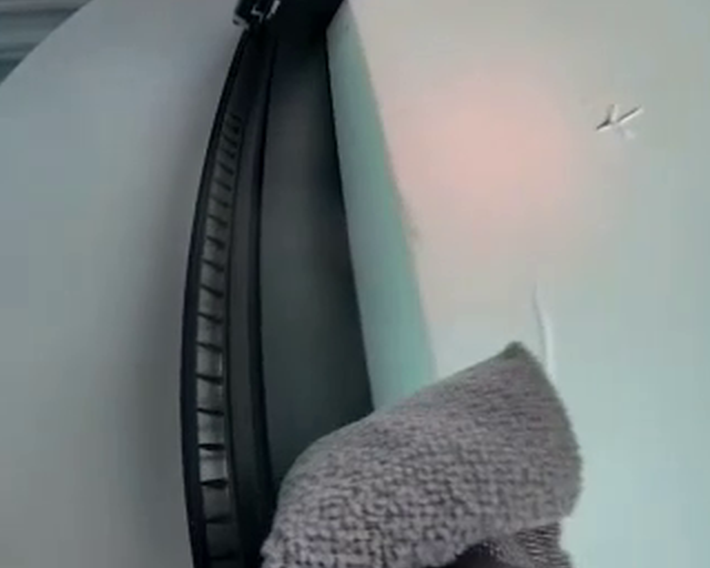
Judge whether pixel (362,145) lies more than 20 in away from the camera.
No
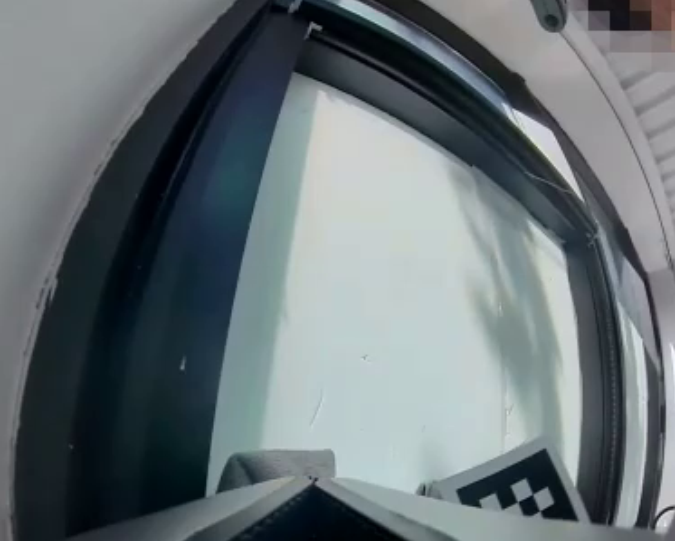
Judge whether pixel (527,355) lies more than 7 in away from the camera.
Yes
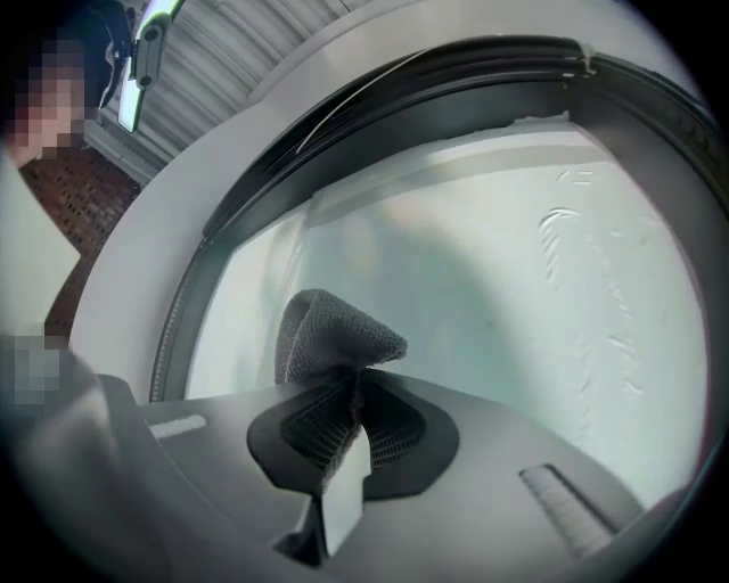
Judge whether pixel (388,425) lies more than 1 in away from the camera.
Yes
